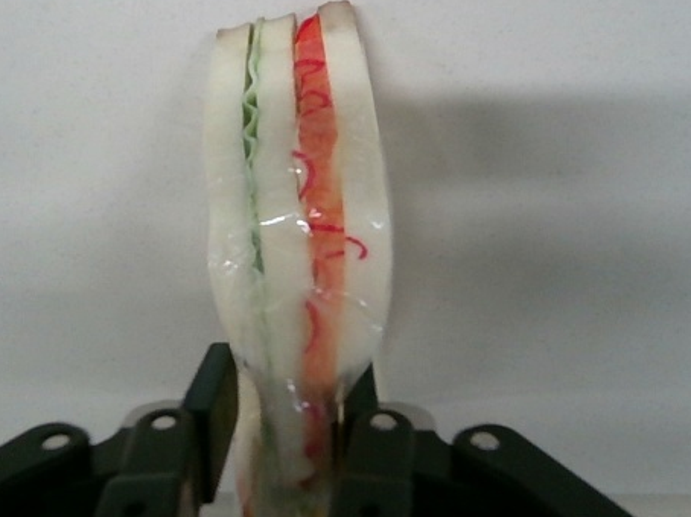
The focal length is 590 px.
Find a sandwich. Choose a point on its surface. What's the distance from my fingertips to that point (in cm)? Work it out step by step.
Where the fingertips would meet: at (292, 374), depth ≈ 16.3 cm
Sandwich: at (299, 254), depth ≈ 14.0 cm
Ahead = object depth - fingertip depth = 14.0 - 16.3 = -2.3 cm
Right of the fingertips ≈ 0.3 cm
Down from the fingertips ≈ -3.6 cm
Distance = sqrt(ahead^2 + right^2 + down^2) = sqrt((-2.3)^2 + 0.3^2 + (-3.6)^2) = 4.3 cm
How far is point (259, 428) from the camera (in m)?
0.138
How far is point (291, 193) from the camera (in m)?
0.144
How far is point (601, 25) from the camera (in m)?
0.195
